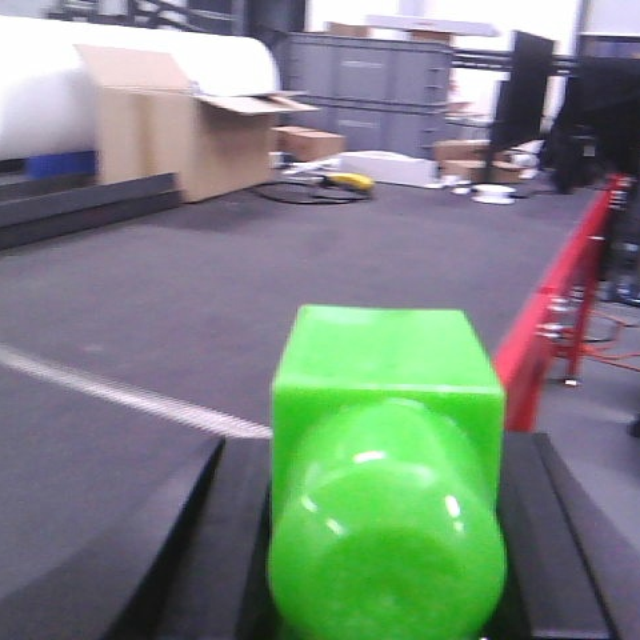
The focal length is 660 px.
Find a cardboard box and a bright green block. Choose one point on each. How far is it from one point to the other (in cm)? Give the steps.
Cardboard box: pixel (183, 134), depth ≈ 158.8 cm
Bright green block: pixel (388, 442), depth ≈ 8.8 cm
Difference in the image plane ≈ 59.4 cm
Depth difference = 158.8 - 8.8 = 150.0 cm
Straight-line distance = √(difference in the image plane² + depth difference²) = √(59.4² + 150.0²) = 161.3 cm
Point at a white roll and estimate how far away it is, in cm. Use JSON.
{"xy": [35, 94], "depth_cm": 167.6}
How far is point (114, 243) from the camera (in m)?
1.263
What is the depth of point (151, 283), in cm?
106.1
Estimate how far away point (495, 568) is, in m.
0.084
